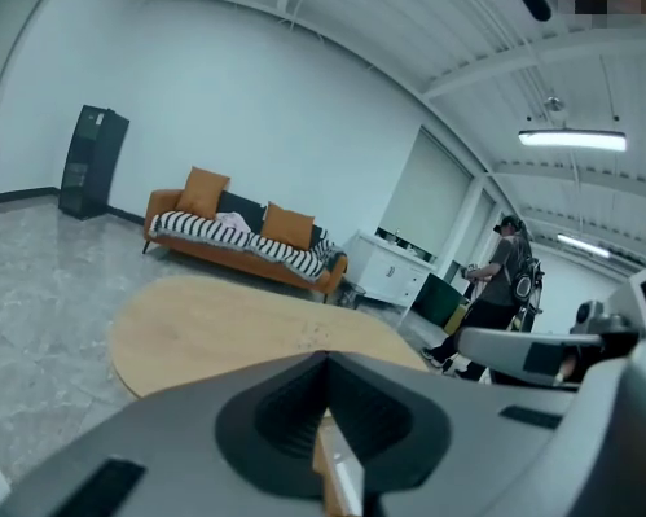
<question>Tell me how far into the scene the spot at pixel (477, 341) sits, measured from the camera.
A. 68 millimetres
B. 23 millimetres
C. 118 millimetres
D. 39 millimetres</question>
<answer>C</answer>
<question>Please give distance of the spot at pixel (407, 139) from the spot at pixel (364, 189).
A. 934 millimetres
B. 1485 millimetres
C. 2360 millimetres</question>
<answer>A</answer>
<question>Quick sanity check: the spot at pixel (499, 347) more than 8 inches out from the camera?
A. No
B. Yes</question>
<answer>A</answer>
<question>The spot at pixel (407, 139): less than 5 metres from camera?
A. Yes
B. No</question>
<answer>A</answer>
